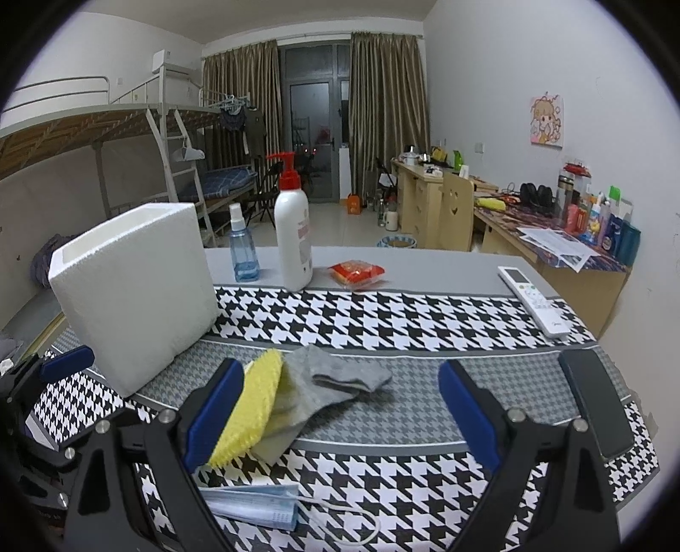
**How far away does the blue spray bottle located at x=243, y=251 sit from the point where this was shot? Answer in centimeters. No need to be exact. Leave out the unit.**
40

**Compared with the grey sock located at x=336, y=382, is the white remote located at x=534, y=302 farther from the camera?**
yes

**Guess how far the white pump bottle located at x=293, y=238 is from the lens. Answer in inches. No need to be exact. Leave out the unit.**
14

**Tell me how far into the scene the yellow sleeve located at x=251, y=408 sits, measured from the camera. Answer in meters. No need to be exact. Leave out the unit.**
0.16

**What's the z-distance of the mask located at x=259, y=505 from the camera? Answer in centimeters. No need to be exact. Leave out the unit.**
12

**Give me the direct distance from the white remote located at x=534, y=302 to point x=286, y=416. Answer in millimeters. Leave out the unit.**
369

